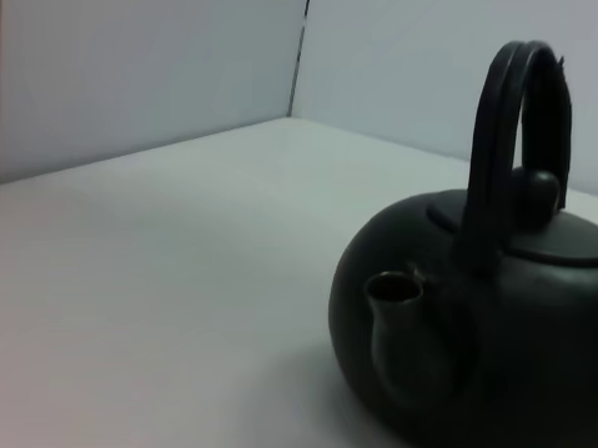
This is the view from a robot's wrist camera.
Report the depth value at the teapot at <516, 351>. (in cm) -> 25.2 centimeters.
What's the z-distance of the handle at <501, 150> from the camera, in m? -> 0.254 meters.
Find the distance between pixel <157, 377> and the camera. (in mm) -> 314 millimeters.
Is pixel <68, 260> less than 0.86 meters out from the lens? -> Yes.
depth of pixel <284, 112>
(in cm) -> 82.4 centimeters.
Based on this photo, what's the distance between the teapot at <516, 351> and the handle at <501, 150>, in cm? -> 6.6 centimeters.
